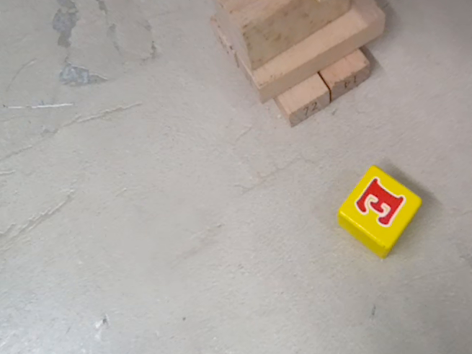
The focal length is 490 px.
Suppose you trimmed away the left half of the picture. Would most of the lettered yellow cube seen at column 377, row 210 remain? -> yes
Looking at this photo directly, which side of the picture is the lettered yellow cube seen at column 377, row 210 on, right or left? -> right
